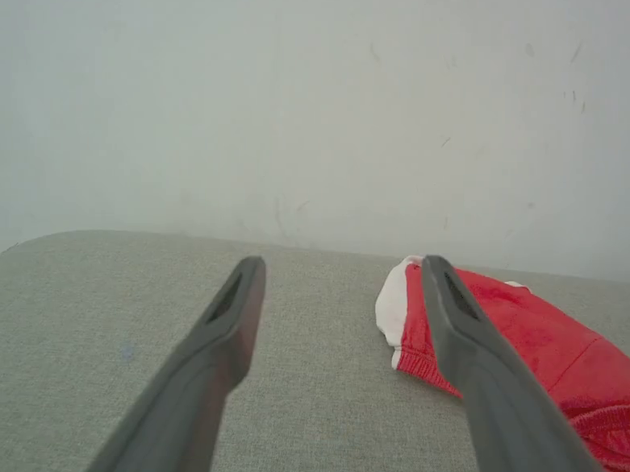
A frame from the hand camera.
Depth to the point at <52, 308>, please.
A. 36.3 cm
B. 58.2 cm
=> A
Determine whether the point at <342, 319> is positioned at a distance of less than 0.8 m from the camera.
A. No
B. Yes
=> B
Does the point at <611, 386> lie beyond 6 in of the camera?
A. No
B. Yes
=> B
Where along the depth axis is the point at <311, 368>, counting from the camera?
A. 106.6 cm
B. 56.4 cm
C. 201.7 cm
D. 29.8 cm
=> D
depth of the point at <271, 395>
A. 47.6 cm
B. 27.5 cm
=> B
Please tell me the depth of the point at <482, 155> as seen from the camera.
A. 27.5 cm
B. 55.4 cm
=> B
